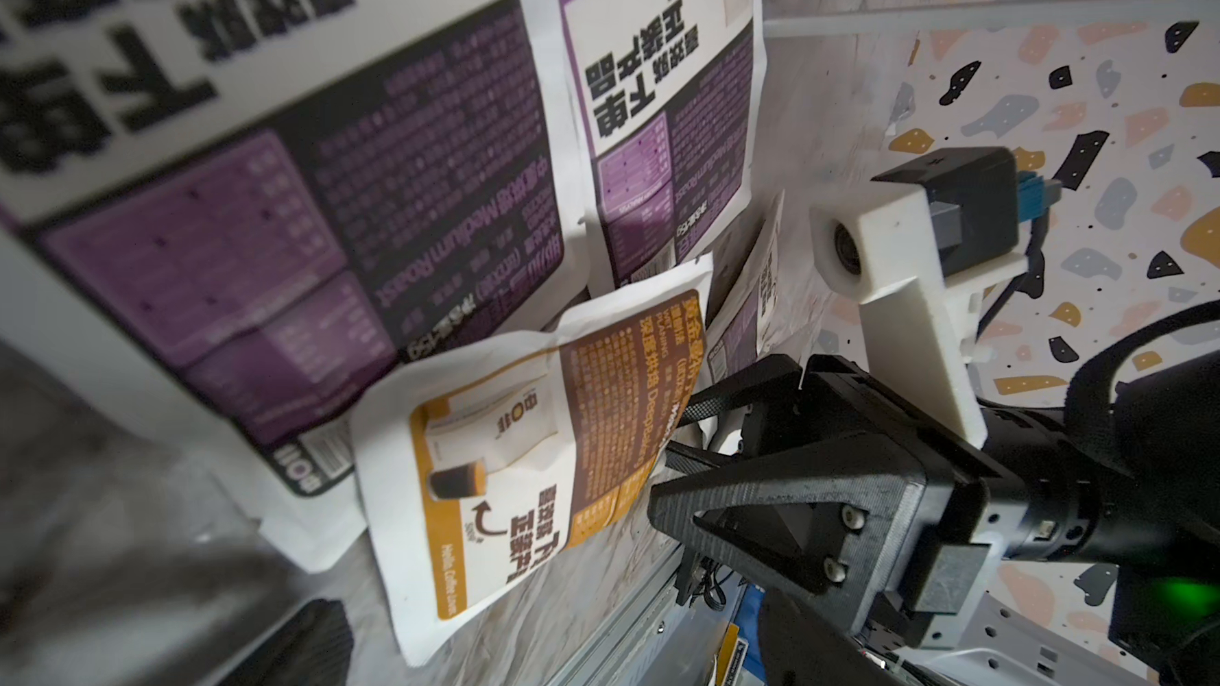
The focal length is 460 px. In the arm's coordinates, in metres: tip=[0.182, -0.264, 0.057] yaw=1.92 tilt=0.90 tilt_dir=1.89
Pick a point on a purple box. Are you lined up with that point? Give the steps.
Purple box: at (212, 248)
Where the gripper would land if lowered straight down: (447, 535)
Offset right in the image ≈ -0.028 m
Offset up in the image ≈ 0.074 m
Image right, in the arm's axes = (cos(yaw), sin(yaw)) = (cos(1.92), sin(1.92)) = (-0.342, 0.940)
Image up, in the arm's axes = (-sin(yaw), cos(yaw)) = (-0.940, -0.342)
Move = offset right · image right + offset up · image up = -0.028 · (-0.342, 0.940) + 0.074 · (-0.940, -0.342) = (-0.060, -0.052) m
New position = tip + move = (0.182, -0.264) + (-0.060, -0.052) = (0.122, -0.316) m
Distance to move = √((-0.060)² + (-0.052)²) = 0.079 m
Lined up (within 0.02 m)? 0.079 ≥ 0.02, so no
